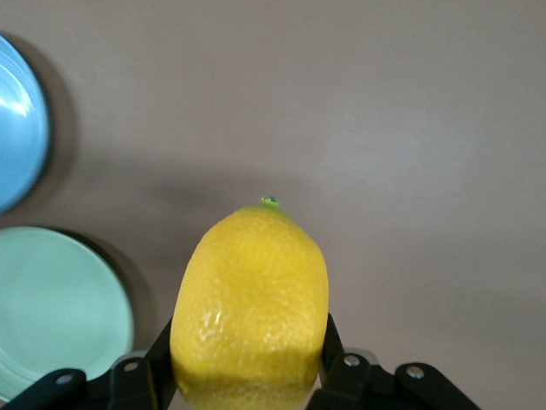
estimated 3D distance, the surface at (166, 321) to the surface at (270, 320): 29.0cm
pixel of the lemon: (250, 313)
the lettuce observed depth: lettuce not visible
